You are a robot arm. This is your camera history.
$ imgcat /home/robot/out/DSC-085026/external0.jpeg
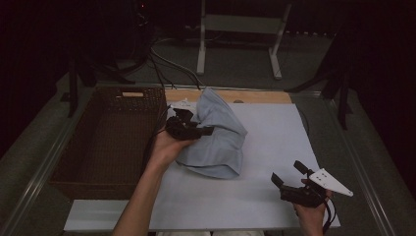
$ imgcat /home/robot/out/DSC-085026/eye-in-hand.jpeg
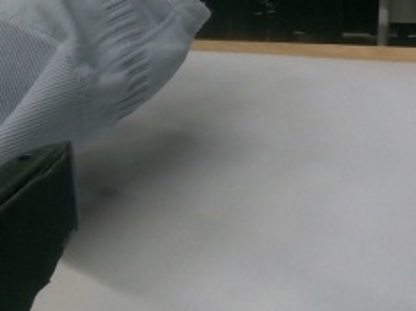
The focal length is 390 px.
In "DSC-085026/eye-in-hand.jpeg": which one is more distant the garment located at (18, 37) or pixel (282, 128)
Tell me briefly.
Pixel (282, 128) lies farther out.

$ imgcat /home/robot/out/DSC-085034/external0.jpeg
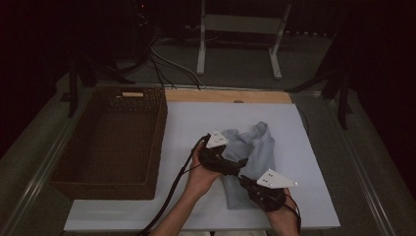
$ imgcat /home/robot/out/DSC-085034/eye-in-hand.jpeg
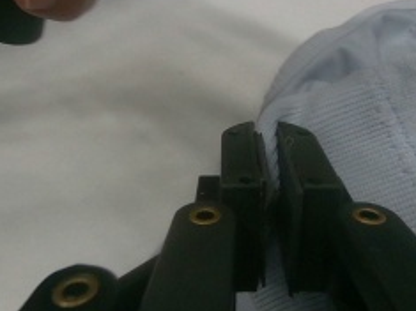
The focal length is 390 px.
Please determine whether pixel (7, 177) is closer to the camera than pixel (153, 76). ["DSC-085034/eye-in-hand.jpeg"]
yes

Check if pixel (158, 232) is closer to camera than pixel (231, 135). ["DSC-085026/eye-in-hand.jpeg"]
yes

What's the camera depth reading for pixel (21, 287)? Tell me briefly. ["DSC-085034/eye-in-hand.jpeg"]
It's about 0.177m away.

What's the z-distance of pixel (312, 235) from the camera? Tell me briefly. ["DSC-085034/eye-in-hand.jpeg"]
Close to 0.079m.

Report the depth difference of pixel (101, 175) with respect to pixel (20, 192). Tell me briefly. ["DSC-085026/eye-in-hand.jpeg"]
Close to 0.254m.

